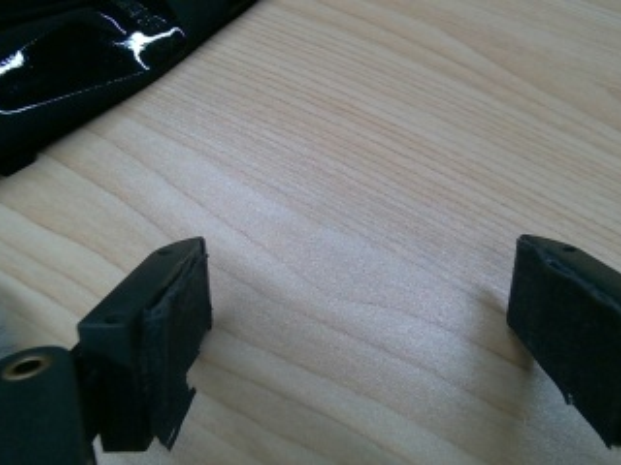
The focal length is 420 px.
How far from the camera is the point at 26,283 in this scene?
111 mm

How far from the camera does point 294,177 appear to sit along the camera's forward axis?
12.7 cm

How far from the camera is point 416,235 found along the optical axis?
0.12m

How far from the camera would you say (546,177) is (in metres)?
0.13

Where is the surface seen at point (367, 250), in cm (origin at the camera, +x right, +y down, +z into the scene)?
(1.6, 0.5, 11.5)

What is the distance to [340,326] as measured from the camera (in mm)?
104

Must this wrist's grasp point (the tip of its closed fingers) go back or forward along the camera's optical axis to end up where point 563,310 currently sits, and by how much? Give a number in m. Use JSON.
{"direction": "back", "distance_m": 0.039}

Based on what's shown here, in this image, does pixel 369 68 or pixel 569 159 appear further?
pixel 369 68

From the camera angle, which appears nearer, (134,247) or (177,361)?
(177,361)

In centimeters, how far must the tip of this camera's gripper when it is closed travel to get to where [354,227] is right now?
1.2

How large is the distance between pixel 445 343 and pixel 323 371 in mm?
31

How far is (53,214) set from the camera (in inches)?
4.78

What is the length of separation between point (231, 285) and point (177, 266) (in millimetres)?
33

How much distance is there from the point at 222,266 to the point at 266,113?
5.6cm

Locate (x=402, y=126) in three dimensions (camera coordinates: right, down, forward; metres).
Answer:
(0.030, -0.035, 0.137)

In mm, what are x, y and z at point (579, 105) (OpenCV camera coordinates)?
(92, -44, 141)

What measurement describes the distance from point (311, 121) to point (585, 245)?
0.09m

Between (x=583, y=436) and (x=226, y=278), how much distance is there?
0.301ft

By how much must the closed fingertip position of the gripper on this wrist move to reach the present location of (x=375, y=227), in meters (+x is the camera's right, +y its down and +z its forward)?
(0.006, -0.010, 0.006)

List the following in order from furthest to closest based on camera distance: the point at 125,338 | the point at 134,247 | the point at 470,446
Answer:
the point at 134,247, the point at 470,446, the point at 125,338

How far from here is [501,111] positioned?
140 mm

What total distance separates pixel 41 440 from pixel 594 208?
0.14 m

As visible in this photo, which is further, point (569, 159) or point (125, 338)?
point (569, 159)

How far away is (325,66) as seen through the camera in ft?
0.49

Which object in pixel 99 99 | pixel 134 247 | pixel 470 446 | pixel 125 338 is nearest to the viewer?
pixel 125 338

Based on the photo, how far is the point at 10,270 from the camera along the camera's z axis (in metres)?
0.11

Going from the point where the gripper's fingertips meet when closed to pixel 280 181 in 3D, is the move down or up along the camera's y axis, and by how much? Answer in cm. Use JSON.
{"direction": "up", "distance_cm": 2.4}
